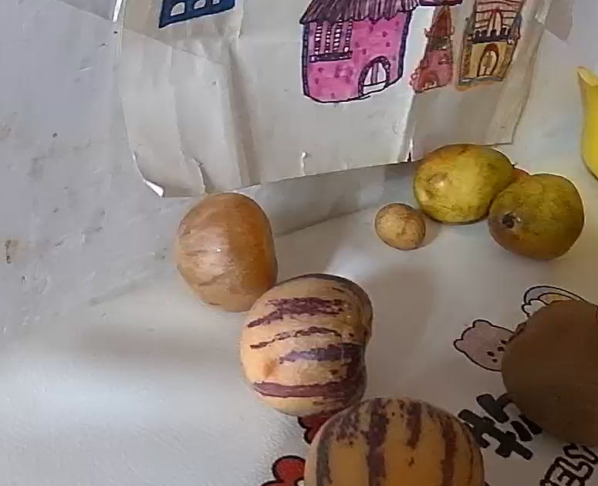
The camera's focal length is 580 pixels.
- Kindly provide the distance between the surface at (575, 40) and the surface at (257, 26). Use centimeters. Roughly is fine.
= 38
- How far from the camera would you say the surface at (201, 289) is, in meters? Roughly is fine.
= 0.24
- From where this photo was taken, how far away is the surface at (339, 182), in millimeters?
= 331
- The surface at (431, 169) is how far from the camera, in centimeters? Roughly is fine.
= 35
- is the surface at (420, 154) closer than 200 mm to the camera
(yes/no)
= no
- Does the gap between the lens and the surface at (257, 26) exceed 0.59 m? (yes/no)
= no
